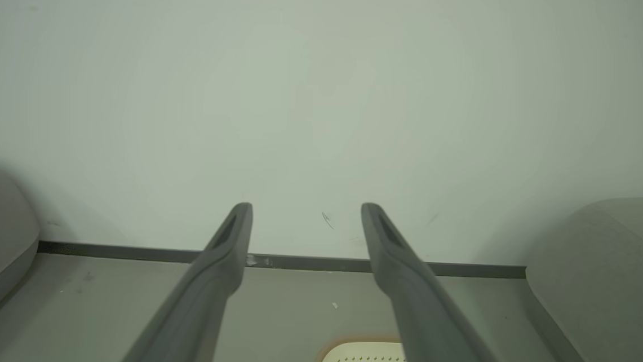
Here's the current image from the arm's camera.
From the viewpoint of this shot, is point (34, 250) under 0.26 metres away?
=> No
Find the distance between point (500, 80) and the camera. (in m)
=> Roughly 0.507 metres
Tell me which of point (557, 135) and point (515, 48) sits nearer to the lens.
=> Point (515, 48)
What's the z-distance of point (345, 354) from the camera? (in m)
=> Roughly 0.458 metres
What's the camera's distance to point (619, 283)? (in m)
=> Roughly 0.421 metres
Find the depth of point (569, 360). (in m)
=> Roughly 0.519 metres
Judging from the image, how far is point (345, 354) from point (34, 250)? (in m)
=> Roughly 0.803 metres
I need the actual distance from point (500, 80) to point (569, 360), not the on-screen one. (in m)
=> Roughly 0.550 metres
